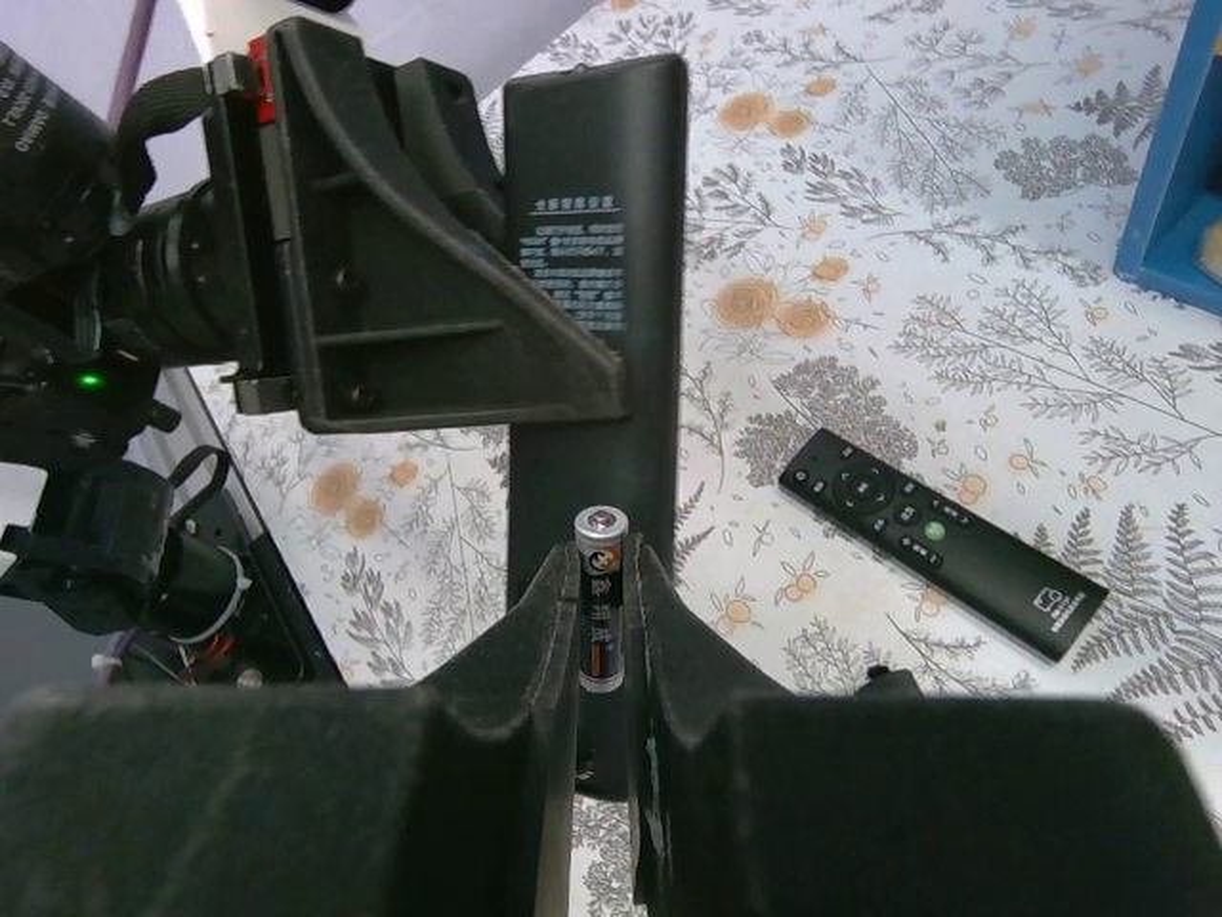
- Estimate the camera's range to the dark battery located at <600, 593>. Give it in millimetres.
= 134
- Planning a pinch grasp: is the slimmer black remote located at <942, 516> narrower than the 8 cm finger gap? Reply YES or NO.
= YES
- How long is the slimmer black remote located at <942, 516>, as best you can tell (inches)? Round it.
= 6
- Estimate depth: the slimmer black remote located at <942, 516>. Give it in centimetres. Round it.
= 35
